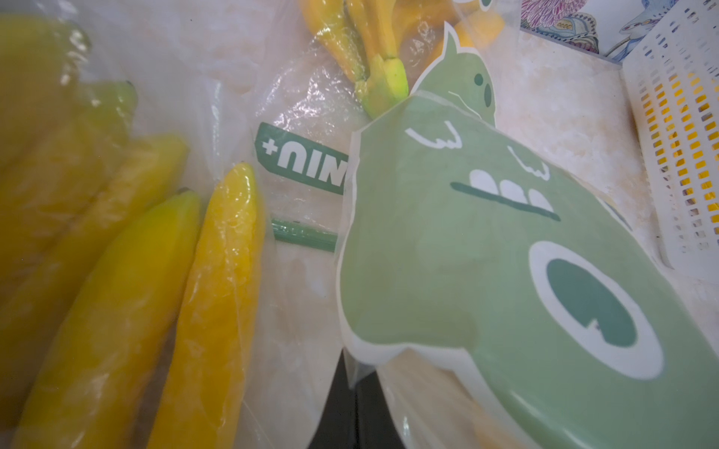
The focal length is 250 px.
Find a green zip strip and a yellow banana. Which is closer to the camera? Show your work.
Green zip strip: pixel (293, 232), depth ≈ 16.6 cm
Yellow banana: pixel (101, 360), depth ≈ 9.5 cm
Comparison: 9.5 < 16.6
Answer: yellow banana
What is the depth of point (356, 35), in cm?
18.4
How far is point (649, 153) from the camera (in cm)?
29.0
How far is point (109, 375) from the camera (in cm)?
9.5
